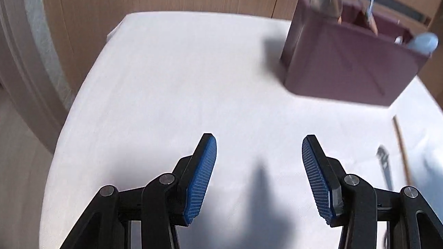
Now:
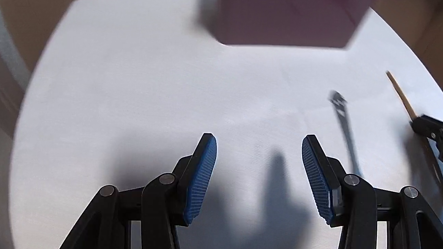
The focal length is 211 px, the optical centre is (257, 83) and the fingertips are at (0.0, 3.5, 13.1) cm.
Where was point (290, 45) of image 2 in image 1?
[347, 102]
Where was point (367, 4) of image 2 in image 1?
[414, 73]
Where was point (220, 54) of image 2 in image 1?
[289, 104]
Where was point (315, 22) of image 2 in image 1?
[372, 84]
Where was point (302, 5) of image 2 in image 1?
[365, 69]
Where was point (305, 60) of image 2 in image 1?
[359, 116]
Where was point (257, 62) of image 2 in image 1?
[321, 115]
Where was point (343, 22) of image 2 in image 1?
[393, 85]
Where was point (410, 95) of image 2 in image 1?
[437, 150]
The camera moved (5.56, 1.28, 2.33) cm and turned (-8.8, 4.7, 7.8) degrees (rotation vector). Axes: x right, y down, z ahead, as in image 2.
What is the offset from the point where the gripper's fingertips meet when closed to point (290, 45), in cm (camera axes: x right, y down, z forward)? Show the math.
Match in image 1: (347, 102)
Lens distortion: too large to triangulate
Estimated depth: about 24.0 cm
Right of the camera = (x - centre x) * depth / focal length = (290 - 257) * 24.0 / 211 = 3.8 cm
Down from the camera = (y - centre y) * depth / focal length = (45 - 83) * 24.0 / 211 = -4.3 cm
Offset = (right, down, depth) - fingertips = (3.8, -4.3, 24.0) - (0.0, 3.5, 13.1) = (3.8, -7.8, 10.9) cm
Between the fingers? no
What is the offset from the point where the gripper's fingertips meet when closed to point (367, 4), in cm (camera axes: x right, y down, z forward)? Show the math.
Match in image 1: (414, 73)
Lens distortion: too large to triangulate
Estimated depth: about 20.4 cm
Right of the camera: about 12.4 cm
Down from the camera: about -8.9 cm
Offset = (right, down, depth) - fingertips = (12.4, -8.9, 20.4) - (0.0, 3.5, 13.1) = (12.4, -12.4, 7.3) cm
Between the fingers? no
